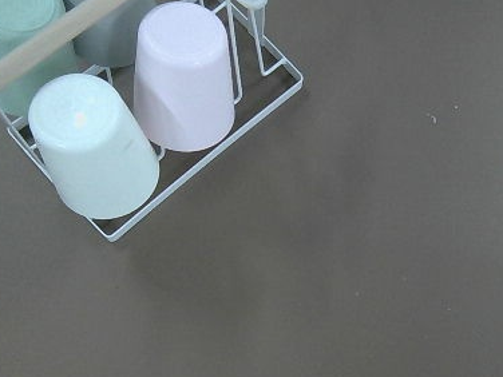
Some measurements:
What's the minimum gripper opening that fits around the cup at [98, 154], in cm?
6.5 centimetres.
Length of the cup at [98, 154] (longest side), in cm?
10.3 centimetres.
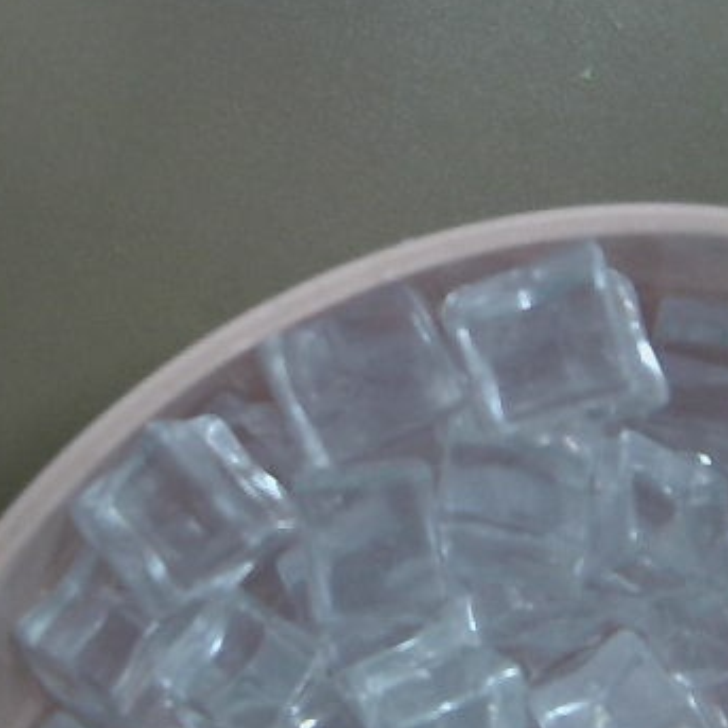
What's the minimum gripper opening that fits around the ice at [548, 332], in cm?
3.1 centimetres.
